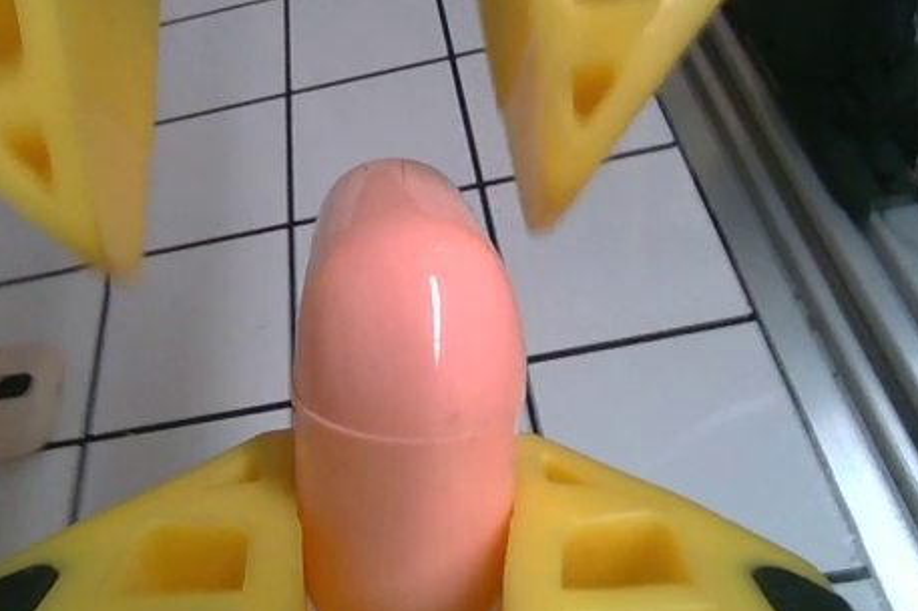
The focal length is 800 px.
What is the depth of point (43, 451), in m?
0.362
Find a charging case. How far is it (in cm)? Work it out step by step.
Position in the image: (408, 290)
Opposite edges: (295, 404), (519, 418)
Span in pixels = √((519 - 295)² + (418 - 404)²) = 224 px
True span ≈ 2.0 cm
Distance = focal length × true span / span in pixels = 800 × 2.0 / 224 = 7.1 cm
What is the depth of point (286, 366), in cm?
36.3
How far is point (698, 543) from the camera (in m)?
0.066
